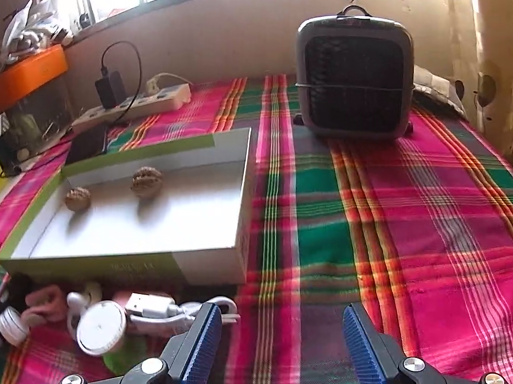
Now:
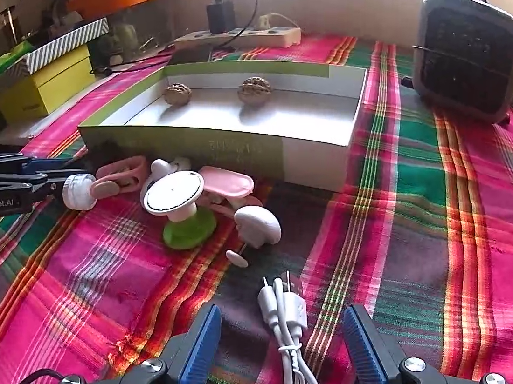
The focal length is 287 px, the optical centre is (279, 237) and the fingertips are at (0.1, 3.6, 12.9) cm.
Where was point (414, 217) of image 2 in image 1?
[322, 289]
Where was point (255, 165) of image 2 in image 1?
[159, 274]
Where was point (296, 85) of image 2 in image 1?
[186, 161]
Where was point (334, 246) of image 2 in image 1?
[249, 346]
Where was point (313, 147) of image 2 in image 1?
[201, 255]
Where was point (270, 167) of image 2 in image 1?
[172, 273]
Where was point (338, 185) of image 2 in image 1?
[240, 276]
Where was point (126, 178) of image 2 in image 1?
[49, 311]
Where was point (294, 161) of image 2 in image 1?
[190, 268]
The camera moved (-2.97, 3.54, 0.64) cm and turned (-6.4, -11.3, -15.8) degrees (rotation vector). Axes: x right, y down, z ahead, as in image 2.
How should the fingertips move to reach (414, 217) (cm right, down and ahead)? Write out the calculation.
Match in image 1: (322, 289)
Lens distortion: noticeable, but triangulation still works here
With the camera's turn undone = (322, 289) rotated by (6.4, 11.3, 15.8) degrees = (368, 276)
Disparity in y = 276 - 217 = 59 px
Pixels from centre = 276 - 237 = 39 px
Depth = (focal length × move down - pixels from centre × move ahead) / disparity = (287 × 3.54 - 39 × 0.64) / 59 = (1015.98 - 24.96) / 59 = 991.02 / 59 = 16.8 cm
Right of the camera ≈ 8.5 cm
Down from the camera ≈ -1.3 cm
From the fingertips = (right, down, depth) - fingertips = (8.5, -1.3, 16.8) - (0.1, 3.6, 12.9) = (8.4, -4.9, 3.9) cm
Between the fingers? no
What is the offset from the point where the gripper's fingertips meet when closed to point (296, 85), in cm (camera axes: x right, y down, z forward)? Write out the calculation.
Match in image 1: (186, 161)
Lens distortion: too large to triangulate
Depth ≈ 26.8 cm
Right of the camera ≈ 1.7 cm
Down from the camera ≈ -15.8 cm
From the fingertips = (right, down, depth) - fingertips = (1.7, -15.8, 26.8) - (0.1, 3.6, 12.9) = (1.6, -19.4, 13.9) cm
Between the fingers? no
